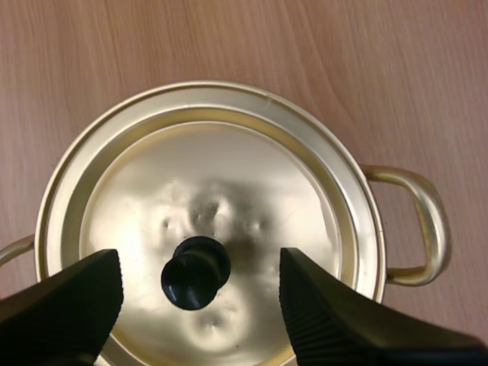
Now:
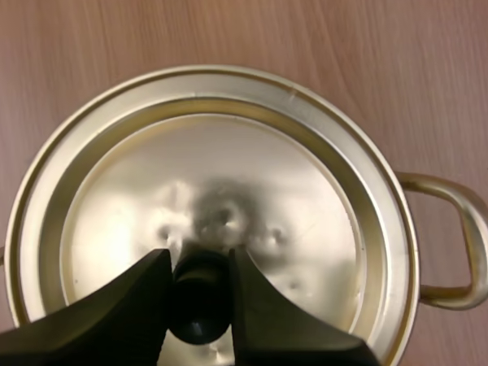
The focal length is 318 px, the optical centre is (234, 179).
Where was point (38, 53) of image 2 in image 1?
[58, 73]
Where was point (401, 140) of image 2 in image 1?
[388, 140]
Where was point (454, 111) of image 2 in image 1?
[436, 112]
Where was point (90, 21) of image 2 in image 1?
[104, 44]
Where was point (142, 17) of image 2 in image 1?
[149, 38]
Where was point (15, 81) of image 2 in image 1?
[38, 99]
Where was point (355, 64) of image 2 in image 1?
[341, 72]
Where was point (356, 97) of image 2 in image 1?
[344, 102]
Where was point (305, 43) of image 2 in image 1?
[295, 55]
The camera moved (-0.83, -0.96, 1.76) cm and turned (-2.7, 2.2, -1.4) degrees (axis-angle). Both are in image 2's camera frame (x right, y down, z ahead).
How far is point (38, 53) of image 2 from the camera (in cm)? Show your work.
Same point in image 1: (58, 73)
Lens distortion: small
Corrected for the turn = (58, 73) rotated by (2.7, -2.2, 1.4) degrees = (41, 49)
Disparity in y = 49 - 53 = -4 px, too small to triangulate
Depth: about 21.2 cm
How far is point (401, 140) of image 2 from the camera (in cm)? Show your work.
Same point in image 1: (388, 140)
Lens distortion: small
Corrected for the turn = (388, 140) rotated by (2.7, -2.2, 1.4) degrees = (375, 129)
Disparity in x = 375 - 401 = -26 px
Pixels from centre = 375 - 234 = 141 px
Depth = (focal length * move right - pixels from centre * move ahead) / disparity = (318 * (-0.83) - 141 * 1.76) / (-26) = (-263.94 - 248.16) / (-26) = -512.1 / (-26) = 19.7 cm
